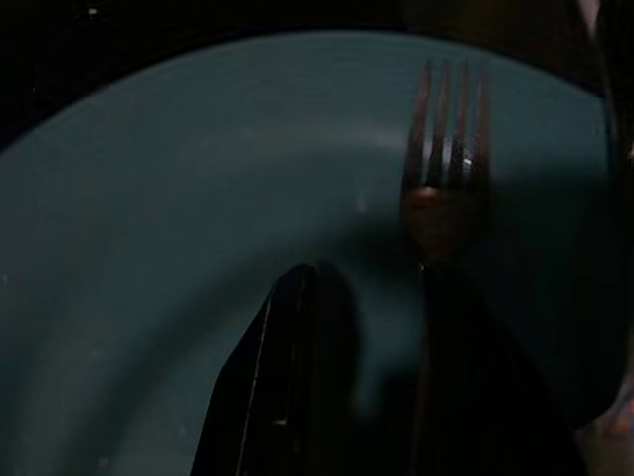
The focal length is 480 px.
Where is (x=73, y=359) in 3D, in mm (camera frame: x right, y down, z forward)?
(-56, 28, 112)

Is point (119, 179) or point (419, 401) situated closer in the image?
point (419, 401)

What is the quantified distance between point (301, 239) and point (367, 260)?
1.9 centimetres

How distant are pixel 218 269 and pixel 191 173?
2.6 centimetres

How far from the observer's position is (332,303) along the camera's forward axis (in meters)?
0.112

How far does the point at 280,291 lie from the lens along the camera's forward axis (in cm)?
9.5

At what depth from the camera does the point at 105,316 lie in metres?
0.116

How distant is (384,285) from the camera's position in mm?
113

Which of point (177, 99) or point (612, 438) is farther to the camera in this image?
point (177, 99)

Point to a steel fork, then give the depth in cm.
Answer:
[444, 175], 12.1 cm

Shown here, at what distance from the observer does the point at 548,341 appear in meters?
0.100

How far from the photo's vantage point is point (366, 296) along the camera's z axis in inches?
4.44

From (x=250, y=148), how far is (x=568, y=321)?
3.43 inches

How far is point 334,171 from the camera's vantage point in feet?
0.415

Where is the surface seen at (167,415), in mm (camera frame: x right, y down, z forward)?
(-34, 41, 111)

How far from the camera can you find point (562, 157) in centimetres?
10.9

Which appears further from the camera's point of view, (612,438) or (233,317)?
(233,317)

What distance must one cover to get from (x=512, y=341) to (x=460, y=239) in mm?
38
